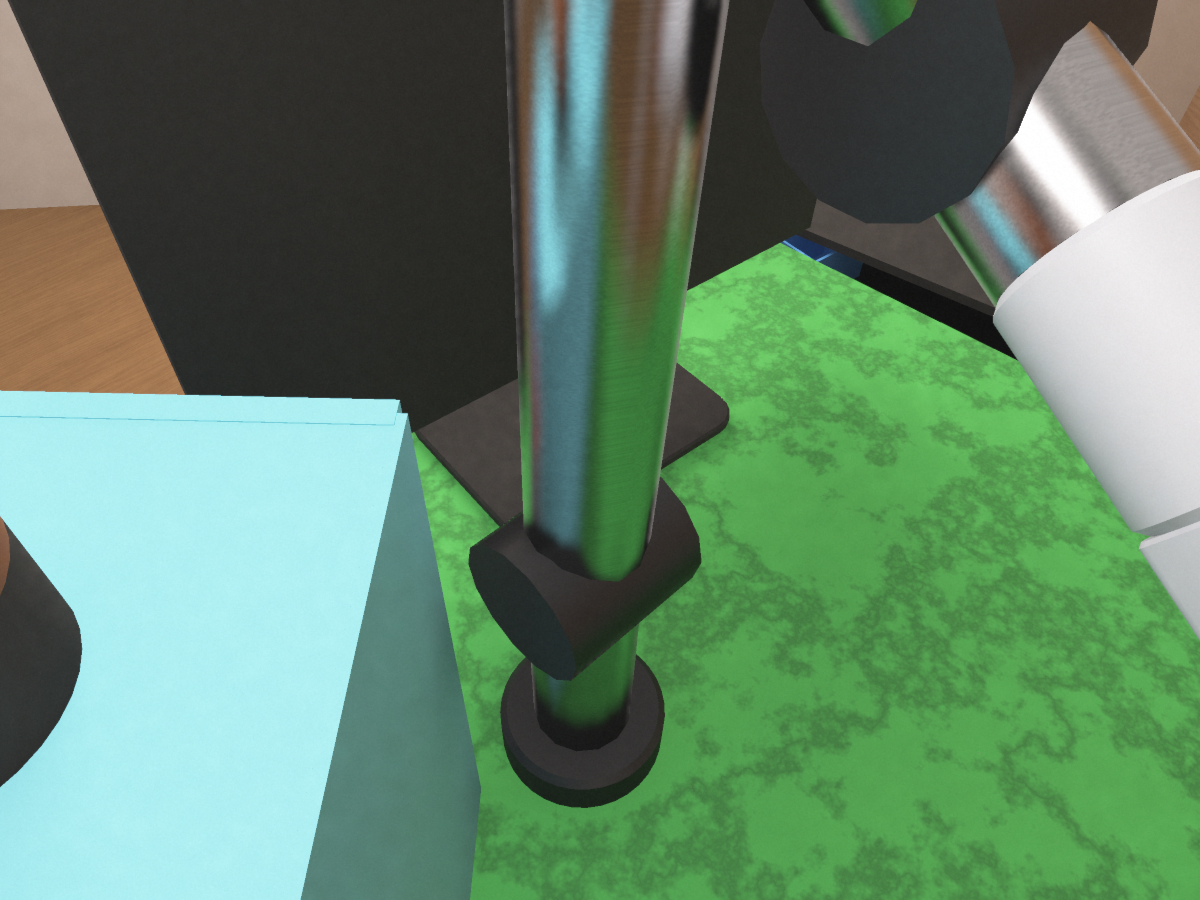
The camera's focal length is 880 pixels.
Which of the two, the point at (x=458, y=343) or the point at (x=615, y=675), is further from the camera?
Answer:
The farther one is the point at (x=458, y=343).
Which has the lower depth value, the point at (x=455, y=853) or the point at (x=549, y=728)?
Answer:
Should be the point at (x=455, y=853).
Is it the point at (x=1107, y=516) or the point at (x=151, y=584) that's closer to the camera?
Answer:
Pretty sure it's the point at (x=151, y=584).
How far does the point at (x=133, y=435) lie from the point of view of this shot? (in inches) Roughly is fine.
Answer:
The depth is 11 inches.
